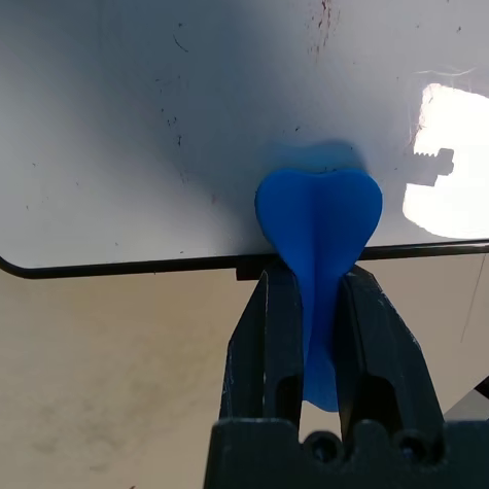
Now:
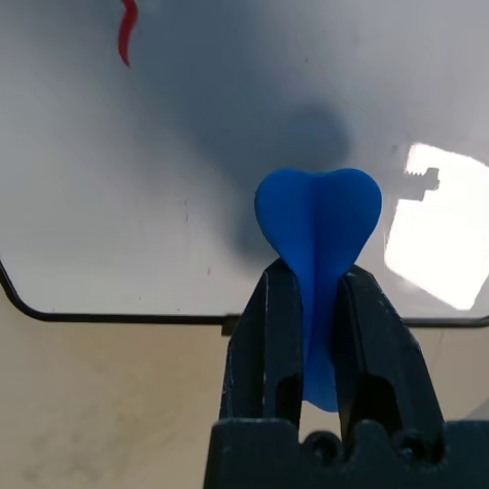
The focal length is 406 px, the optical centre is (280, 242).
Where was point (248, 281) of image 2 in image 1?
hidden
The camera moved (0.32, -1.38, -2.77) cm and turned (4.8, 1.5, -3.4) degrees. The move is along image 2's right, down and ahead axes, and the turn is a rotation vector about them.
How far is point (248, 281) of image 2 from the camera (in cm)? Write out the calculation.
In image 1: hidden, so can't triangulate
Depth ≈ 16.9 cm
